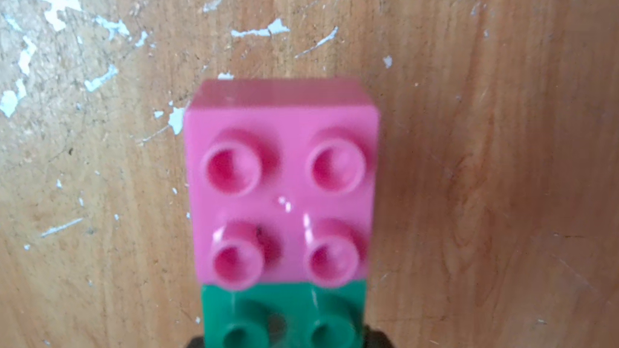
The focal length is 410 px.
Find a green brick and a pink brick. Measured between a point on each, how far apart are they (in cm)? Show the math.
Green brick: at (281, 331), depth ≈ 8.0 cm
Pink brick: at (281, 138), depth ≈ 6.8 cm
Gap in the image plane ≈ 3.6 cm
Depth gap = 8.0 − 6.8 = 1.2 cm
Total distance = √(gap in the image plane² + depth gap²) = √(3.6² + 1.2²) = 3.8 cm
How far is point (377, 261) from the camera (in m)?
0.196
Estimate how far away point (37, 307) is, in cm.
19.3
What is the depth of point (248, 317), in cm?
7.5
